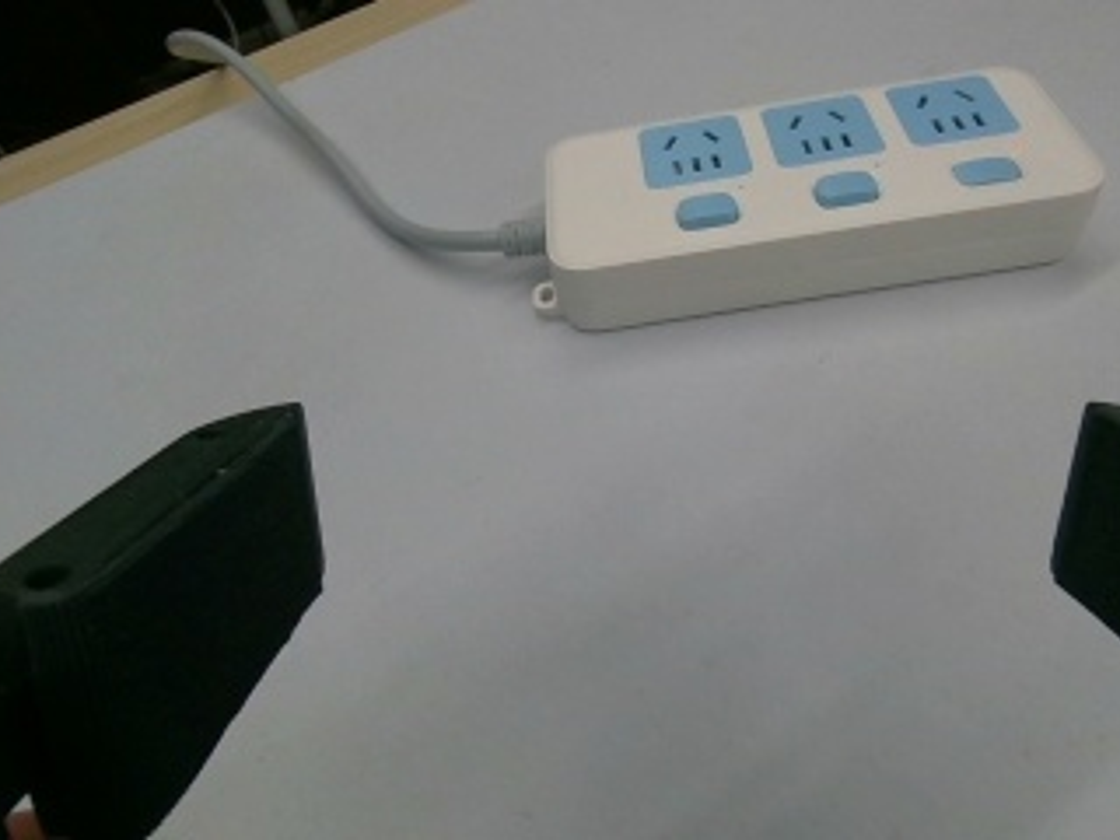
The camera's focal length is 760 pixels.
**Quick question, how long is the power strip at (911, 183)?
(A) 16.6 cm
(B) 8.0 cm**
A

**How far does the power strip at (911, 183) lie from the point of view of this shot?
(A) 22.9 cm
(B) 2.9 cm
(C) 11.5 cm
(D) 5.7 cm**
A

